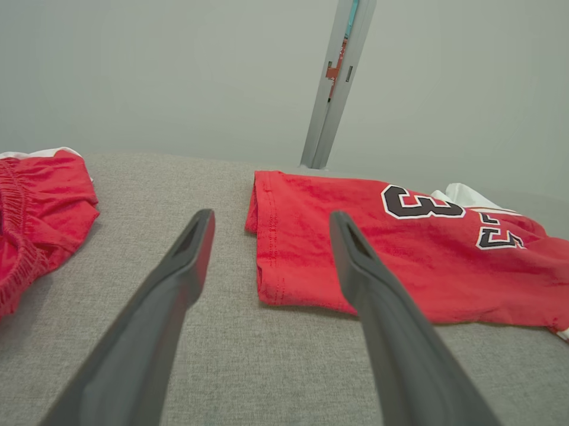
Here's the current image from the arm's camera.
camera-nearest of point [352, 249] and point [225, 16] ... Point [352, 249].
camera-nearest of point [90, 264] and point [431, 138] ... Point [90, 264].
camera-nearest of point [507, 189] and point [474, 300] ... Point [474, 300].
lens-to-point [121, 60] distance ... 581 mm.
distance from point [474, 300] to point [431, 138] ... 662 mm.
